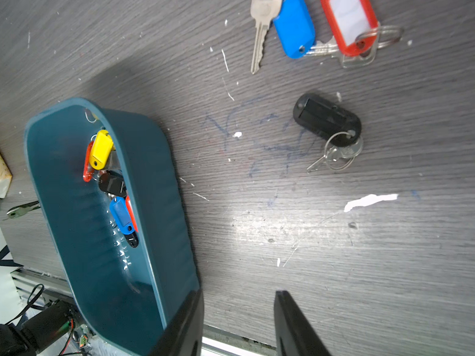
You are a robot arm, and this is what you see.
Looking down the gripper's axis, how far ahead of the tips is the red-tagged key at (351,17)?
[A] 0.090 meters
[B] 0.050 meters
A
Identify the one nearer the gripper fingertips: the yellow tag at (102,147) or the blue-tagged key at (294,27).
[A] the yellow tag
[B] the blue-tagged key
B
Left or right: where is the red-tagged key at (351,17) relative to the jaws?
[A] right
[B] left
A
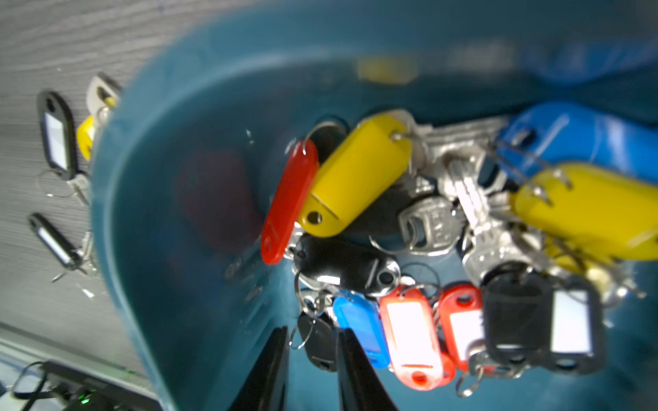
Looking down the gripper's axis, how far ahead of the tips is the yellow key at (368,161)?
0.006 meters.
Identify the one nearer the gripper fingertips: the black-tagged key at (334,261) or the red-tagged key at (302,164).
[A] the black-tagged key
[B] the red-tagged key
A
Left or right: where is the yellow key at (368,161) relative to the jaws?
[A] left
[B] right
B
